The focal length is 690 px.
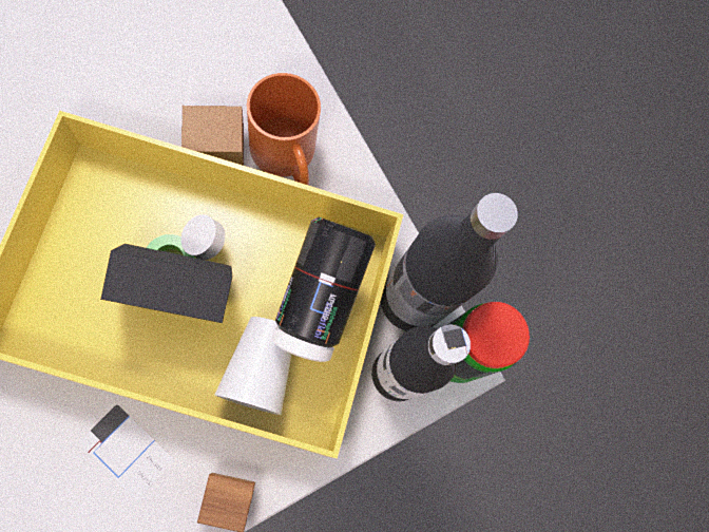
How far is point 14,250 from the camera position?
69.6cm

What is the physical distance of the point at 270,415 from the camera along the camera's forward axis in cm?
73.2

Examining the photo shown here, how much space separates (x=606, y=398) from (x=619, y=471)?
0.16 metres

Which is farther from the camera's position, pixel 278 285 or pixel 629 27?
pixel 629 27

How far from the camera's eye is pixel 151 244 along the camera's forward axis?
0.74 metres

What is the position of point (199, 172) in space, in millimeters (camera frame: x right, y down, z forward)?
(-173, -105, 764)

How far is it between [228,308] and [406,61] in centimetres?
112.9

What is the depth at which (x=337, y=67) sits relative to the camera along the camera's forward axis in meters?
1.68

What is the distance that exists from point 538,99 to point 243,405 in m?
1.28

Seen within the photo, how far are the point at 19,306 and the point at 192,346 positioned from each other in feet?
0.62

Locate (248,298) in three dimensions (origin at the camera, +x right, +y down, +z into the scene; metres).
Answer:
(-0.118, 0.036, 0.762)

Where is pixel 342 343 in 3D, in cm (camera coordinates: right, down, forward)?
(-1.4, 8.6, 76.1)

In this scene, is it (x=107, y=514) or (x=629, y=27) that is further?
(x=629, y=27)

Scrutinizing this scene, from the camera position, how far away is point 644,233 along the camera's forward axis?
165.9 centimetres

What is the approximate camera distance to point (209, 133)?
2.457 feet

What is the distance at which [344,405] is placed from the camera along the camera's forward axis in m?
0.69

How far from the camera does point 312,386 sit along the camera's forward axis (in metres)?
0.74

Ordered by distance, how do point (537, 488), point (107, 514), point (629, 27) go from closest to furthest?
point (107, 514)
point (537, 488)
point (629, 27)

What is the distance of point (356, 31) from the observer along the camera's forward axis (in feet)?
5.60

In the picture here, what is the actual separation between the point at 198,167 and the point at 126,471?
1.083 ft

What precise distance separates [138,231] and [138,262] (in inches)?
5.54

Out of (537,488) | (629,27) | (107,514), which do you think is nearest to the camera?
(107,514)
